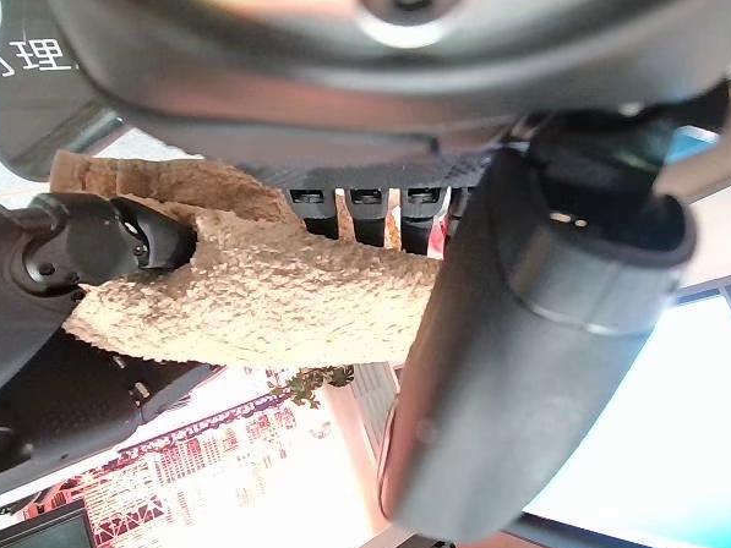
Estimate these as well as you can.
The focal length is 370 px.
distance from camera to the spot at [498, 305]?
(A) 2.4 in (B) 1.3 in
(A) 2.4 in
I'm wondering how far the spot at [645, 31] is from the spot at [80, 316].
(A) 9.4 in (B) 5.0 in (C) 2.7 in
(B) 5.0 in
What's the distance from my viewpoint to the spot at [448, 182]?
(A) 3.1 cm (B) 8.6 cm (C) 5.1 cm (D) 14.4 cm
(B) 8.6 cm
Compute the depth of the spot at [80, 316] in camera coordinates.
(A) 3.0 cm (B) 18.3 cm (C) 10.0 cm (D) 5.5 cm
(C) 10.0 cm
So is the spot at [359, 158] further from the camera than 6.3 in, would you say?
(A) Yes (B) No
(B) No
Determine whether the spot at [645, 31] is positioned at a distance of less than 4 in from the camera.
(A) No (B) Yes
(B) Yes
